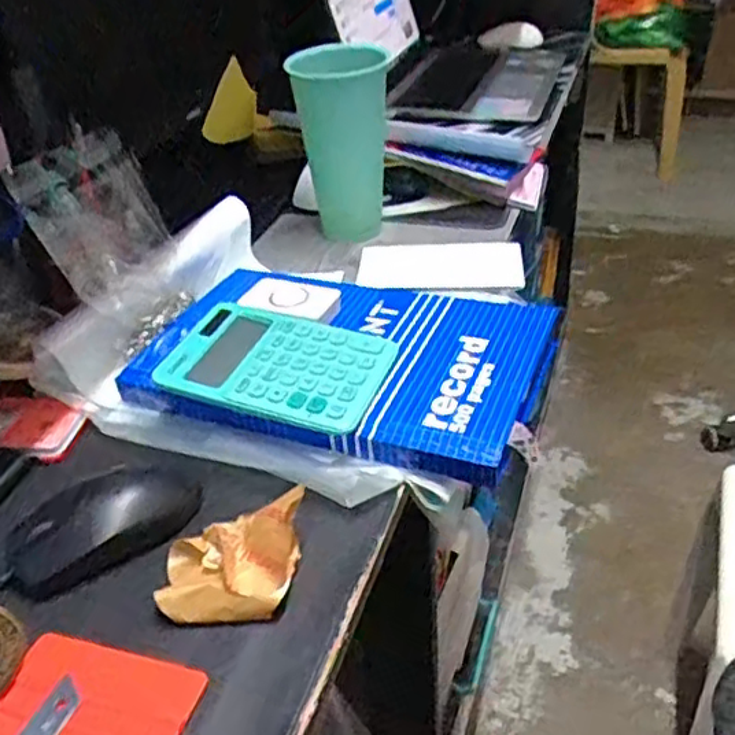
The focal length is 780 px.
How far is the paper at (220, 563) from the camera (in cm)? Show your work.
Opposite edges: (156, 607), (299, 543)
Physical size ≈ 8.6 cm
Apparent size = sqrt((299 - 156)^2 + (607 - 543)^2) = 157 px
Distance from the camera = focal length * physical size / apparent size = 780 * 8.6 / 157 = 42.7 cm
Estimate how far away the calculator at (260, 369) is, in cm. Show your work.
Opposite edges: (179, 343), (378, 391)
Physical size ≈ 14.4 cm
Apparent size = sqrt((378 - 179)^2 + (391 - 343)^2) = 205 px
Distance from the camera = focal length * physical size / apparent size = 780 * 14.4 / 205 = 54.8 cm
